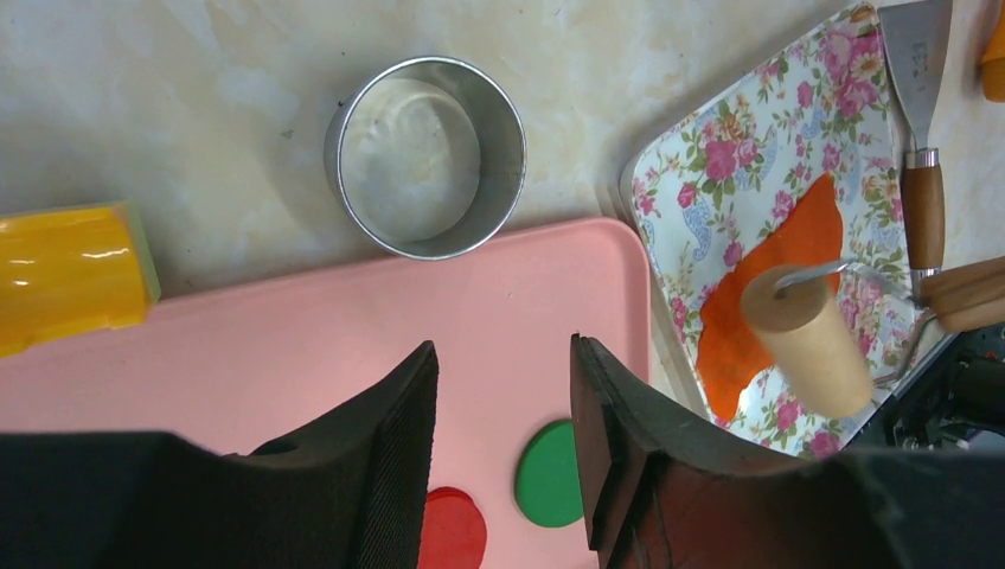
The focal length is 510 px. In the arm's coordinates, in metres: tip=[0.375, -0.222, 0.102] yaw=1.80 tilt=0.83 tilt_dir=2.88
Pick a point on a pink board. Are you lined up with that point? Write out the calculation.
Pink board: pixel (245, 356)
Where the gripper would land if lowered straight down: (425, 302)
Offset right in the picture ≈ -0.070 m
Offset up in the picture ≈ -0.014 m
Picture right, in the arm's axes = (cos(yaw), sin(yaw)) = (cos(1.80), sin(1.80)) = (-0.227, 0.974)
Picture up, in the arm's axes = (-sin(yaw), cos(yaw)) = (-0.974, -0.227)
Move = offset right × picture right + offset up × picture up = -0.070 × (-0.227, 0.974) + (-0.014) × (-0.974, -0.227) = (0.030, -0.065) m
Target = tip + move = (0.375, -0.222) + (0.030, -0.065) = (0.405, -0.287) m
Distance to move = √(0.030² + (-0.065)²) = 0.072 m
Lined up (within 0.02 m)? 0.072 ≥ 0.02, so no
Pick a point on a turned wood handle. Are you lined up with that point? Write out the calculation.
Turned wood handle: pixel (922, 196)
Where the gripper would land if lowered straight down: (425, 302)
Offset right in the picture ≈ 0.375 m
Offset up in the picture ≈ 0.047 m
Picture right, in the arm's axes = (cos(yaw), sin(yaw)) = (cos(1.80), sin(1.80)) = (-0.227, 0.974)
Picture up, in the arm's axes = (-sin(yaw), cos(yaw)) = (-0.974, -0.227)
Move = offset right × picture right + offset up × picture up = 0.375 × (-0.227, 0.974) + 0.047 × (-0.974, -0.227) = (-0.131, 0.355) m
Target = tip + move = (0.375, -0.222) + (-0.131, 0.355) = (0.244, 0.133) m
Distance to move = √((-0.131)² + 0.355²) = 0.378 m
Lined up (within 0.02 m)? 0.378 ≥ 0.02, so no
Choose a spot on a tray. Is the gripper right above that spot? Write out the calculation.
Tray: pixel (717, 183)
Where the gripper would land if lowered straight down: (425, 302)
Offset right in the picture ≈ 0.172 m
Offset up in the picture ≈ 0.053 m
Picture right, in the arm's axes = (cos(yaw), sin(yaw)) = (cos(1.80), sin(1.80)) = (-0.227, 0.974)
Picture up, in the arm's axes = (-sin(yaw), cos(yaw)) = (-0.974, -0.227)
Move = offset right × picture right + offset up × picture up = 0.172 × (-0.227, 0.974) + 0.053 × (-0.974, -0.227) = (-0.091, 0.155) m
Target = tip + move = (0.375, -0.222) + (-0.091, 0.155) = (0.284, -0.067) m
Distance to move = √((-0.091)² + 0.155²) = 0.180 m
Lined up (within 0.02 m)? 0.180 ≥ 0.02, so no
